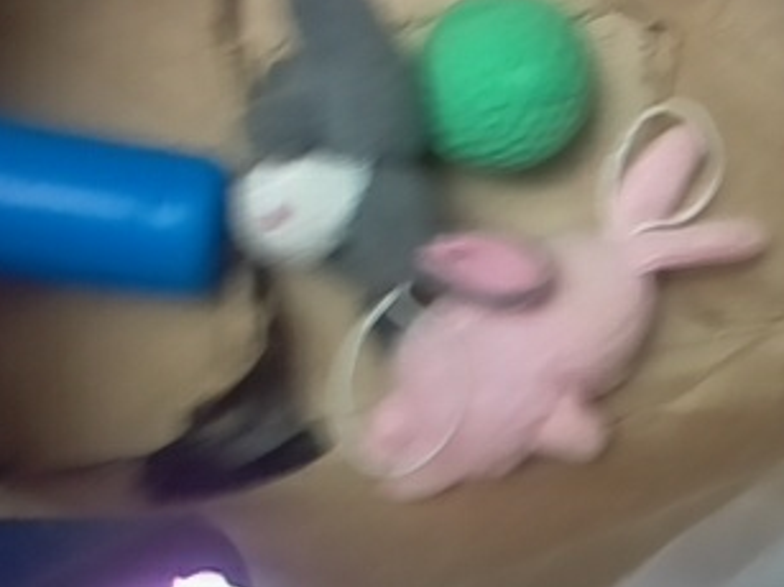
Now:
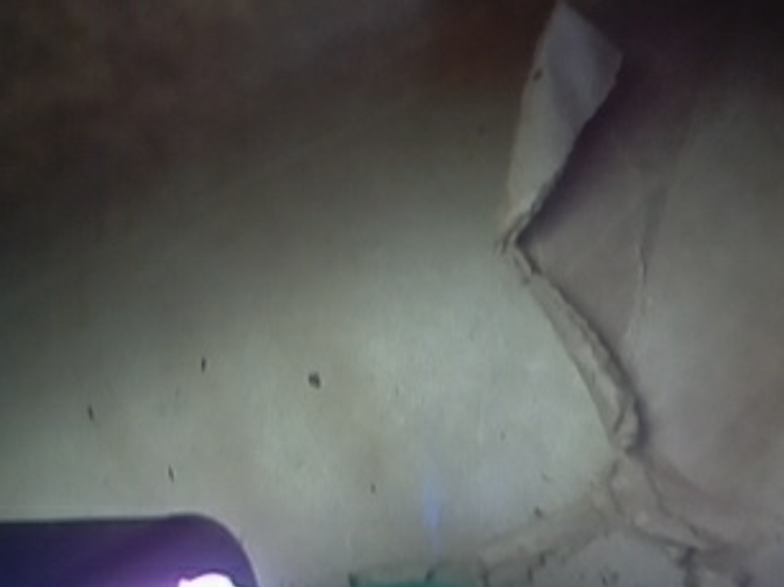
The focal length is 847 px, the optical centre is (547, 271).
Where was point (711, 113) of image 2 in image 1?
out of view
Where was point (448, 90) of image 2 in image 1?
out of view
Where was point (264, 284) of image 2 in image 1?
out of view
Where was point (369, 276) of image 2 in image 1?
out of view
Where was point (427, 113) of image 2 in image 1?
out of view
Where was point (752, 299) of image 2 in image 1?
out of view
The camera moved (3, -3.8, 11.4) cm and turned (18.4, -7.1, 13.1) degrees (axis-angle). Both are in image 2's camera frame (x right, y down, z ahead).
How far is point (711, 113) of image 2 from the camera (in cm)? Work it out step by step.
In image 1: out of view, so can't triangulate
Depth ≈ 12.3 cm
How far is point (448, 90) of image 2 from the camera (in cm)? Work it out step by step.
In image 1: out of view, so can't triangulate
Depth ≈ 12.9 cm
